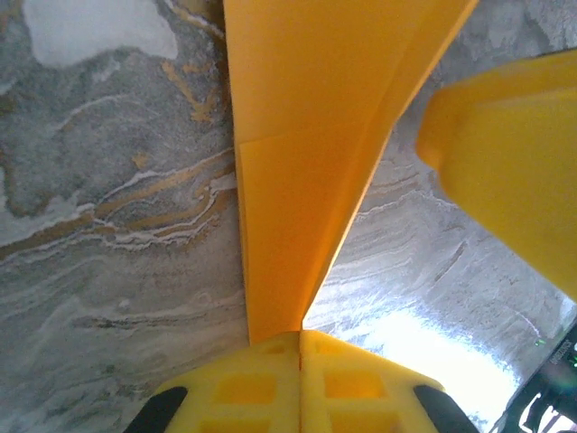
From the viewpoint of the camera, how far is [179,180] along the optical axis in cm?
7.0

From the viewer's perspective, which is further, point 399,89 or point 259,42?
point 399,89

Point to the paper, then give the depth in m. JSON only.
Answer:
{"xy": [298, 181], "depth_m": 0.083}

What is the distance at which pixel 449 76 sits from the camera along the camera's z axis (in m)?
0.113

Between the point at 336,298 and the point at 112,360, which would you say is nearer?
the point at 112,360

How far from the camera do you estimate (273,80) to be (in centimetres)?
7.2

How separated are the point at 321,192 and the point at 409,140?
0.042 metres

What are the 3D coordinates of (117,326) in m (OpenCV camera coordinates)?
(-0.034, 0.022, 0.071)

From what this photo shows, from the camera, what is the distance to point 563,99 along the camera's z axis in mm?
47

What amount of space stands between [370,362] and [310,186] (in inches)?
1.62

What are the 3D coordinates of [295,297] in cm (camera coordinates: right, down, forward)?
(0.2, 2.2, 9.4)

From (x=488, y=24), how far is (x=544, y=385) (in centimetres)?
36.6

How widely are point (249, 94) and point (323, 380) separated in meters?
0.058

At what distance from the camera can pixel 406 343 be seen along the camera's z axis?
15.0 cm

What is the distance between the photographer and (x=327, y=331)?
0.372 feet

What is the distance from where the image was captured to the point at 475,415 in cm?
24.7

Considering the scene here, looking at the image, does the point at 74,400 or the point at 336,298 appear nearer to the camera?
the point at 74,400

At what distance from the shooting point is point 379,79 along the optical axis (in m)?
0.085
